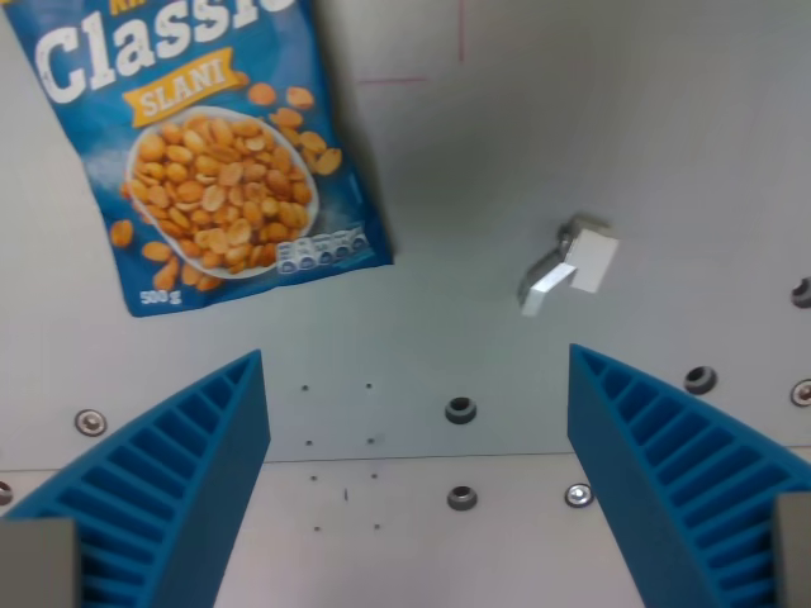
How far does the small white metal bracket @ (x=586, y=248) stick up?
2.3 cm
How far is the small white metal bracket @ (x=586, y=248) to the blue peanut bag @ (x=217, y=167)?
18.5 cm
